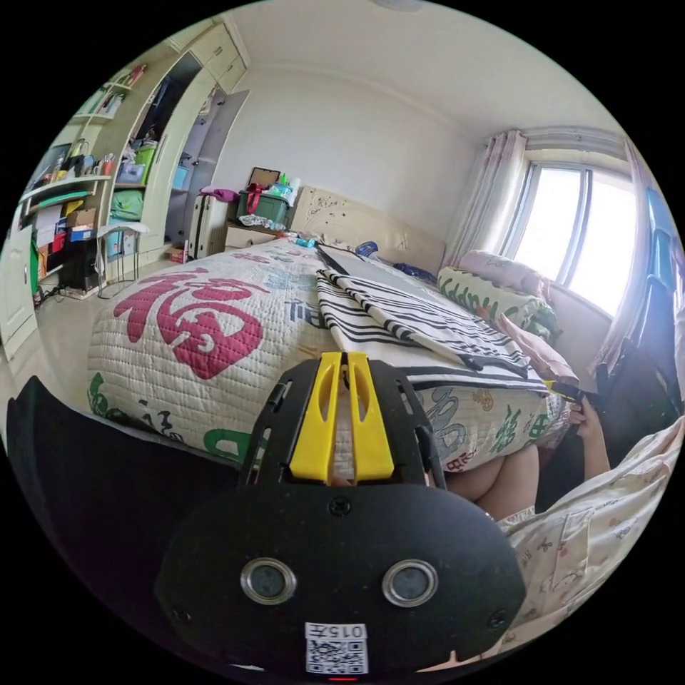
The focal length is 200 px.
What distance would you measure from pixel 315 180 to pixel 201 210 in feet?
5.872

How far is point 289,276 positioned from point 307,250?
119.4 centimetres

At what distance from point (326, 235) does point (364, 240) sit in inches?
25.81

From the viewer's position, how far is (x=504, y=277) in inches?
61.60

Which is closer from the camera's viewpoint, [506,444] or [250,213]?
[506,444]

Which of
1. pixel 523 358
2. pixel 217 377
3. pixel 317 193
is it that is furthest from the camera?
pixel 317 193

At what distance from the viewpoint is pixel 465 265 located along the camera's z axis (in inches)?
84.12

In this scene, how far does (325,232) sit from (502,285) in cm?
264.9

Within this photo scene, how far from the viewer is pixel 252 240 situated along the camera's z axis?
2.184 meters

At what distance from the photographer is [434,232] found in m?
3.152

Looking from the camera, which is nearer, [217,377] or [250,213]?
[217,377]

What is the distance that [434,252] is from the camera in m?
3.333

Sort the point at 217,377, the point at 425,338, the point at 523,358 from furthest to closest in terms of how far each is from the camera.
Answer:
the point at 523,358
the point at 425,338
the point at 217,377

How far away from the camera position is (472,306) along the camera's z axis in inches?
69.79

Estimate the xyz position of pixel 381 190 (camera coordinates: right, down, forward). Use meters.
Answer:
(0.586, -2.648, 2.709)

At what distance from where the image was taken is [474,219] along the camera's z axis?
2.441 m

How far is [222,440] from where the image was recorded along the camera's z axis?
0.883 ft

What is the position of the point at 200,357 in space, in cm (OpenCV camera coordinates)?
(-21.4, 1.1, 25.0)

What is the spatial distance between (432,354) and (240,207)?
3156 mm

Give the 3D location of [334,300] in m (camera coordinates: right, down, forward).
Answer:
(-0.031, -0.125, 0.500)

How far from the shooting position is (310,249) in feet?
5.679

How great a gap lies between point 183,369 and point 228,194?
10.308ft

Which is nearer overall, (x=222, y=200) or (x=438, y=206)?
(x=222, y=200)
